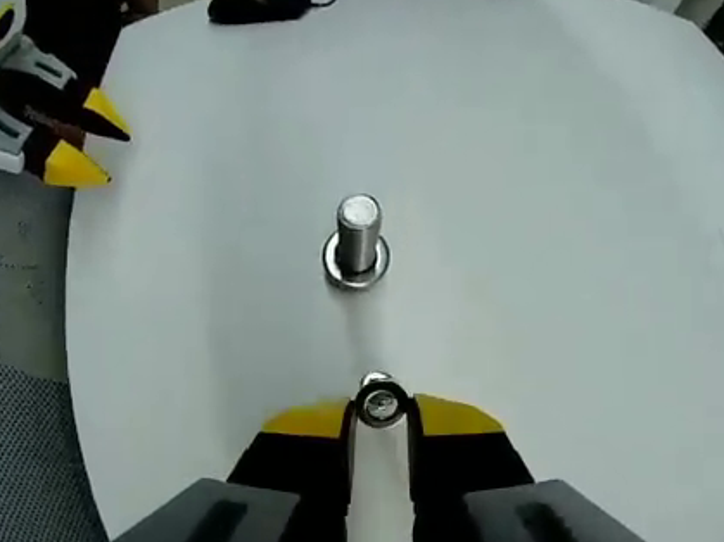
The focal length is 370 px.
- What's the camera depth reading for the spot at [304, 401]? Tell me briefly.
- 18.9 cm from the camera.
- Depth-wise, which is further back, the washer @ [381, 406] or the spot at [595, 270]? Tell me briefly.
- the spot at [595, 270]
- So how far away from us is the spot at [451, 216] in this picture? Tell me briefly.
- The camera is 23.0 cm from the spot at [451, 216].
- Depth-wise, which is further back, the spot at [553, 75] or the spot at [156, 339]? Tell me briefly.
- The spot at [553, 75] is farther.
- Which has the larger depth value, the spot at [241, 69] or the spot at [457, 359]? Tell me briefly.
- I'd go with the spot at [241, 69].
- Work out how far the washer @ [381, 406] is from the spot at [451, 216]. Tell me briefly.
- Close to 14.3 cm.
